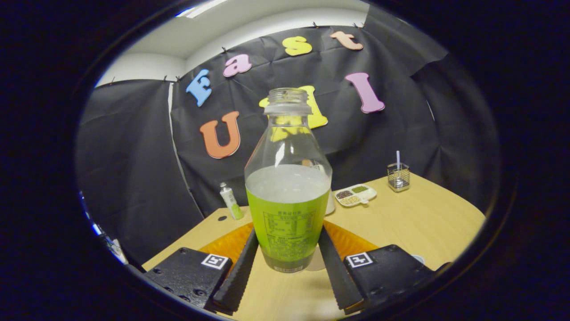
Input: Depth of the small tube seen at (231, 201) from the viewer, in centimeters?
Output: 59.8 cm
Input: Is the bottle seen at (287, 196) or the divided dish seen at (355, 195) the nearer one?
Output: the bottle
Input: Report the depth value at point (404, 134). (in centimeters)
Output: 61.2 cm
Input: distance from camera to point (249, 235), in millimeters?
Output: 112 mm
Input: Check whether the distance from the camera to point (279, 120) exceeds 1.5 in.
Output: yes
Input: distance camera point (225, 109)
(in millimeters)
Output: 783 mm
